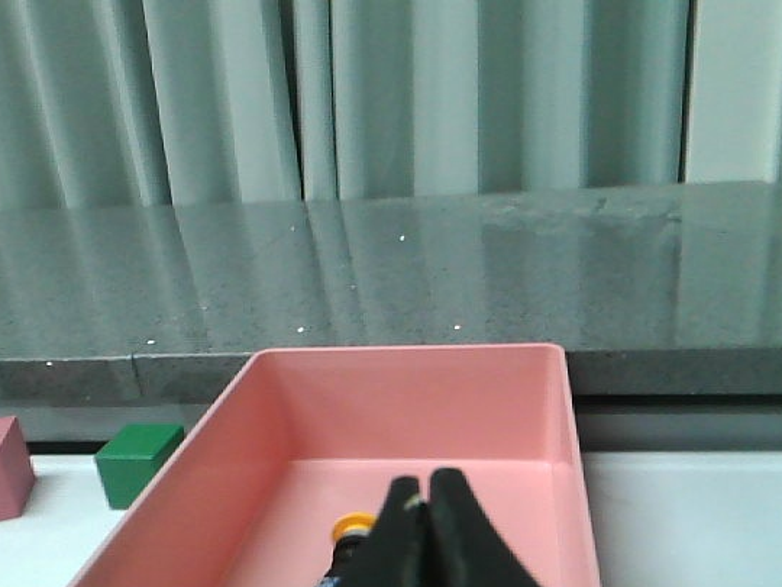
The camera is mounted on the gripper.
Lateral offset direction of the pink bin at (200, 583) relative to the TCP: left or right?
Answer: left
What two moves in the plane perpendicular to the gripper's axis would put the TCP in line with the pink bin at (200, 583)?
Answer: 14 centimeters left, 22 centimeters down
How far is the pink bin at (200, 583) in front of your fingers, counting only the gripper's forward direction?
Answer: 26 centimeters
